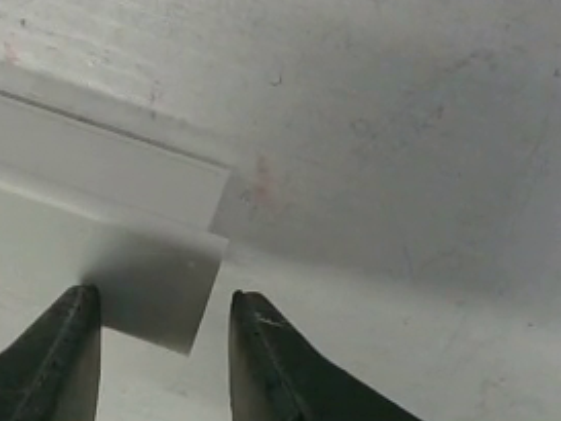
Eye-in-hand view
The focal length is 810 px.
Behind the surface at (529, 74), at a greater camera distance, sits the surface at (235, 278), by 3.4 cm.
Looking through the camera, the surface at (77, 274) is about 14.1 cm away.
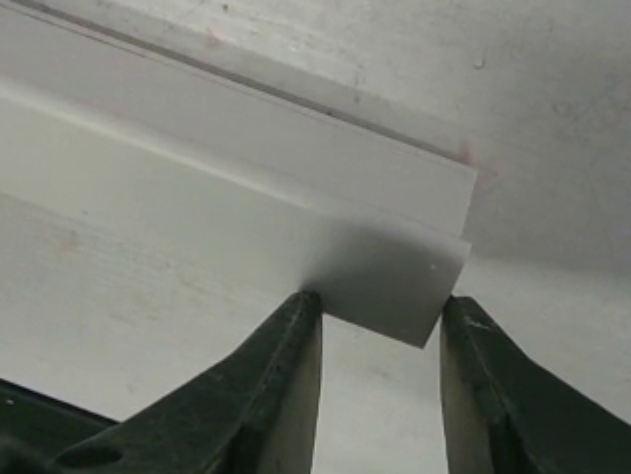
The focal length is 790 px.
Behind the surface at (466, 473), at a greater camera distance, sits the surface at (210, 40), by 5.5 cm.
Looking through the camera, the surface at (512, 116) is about 14.1 cm away.
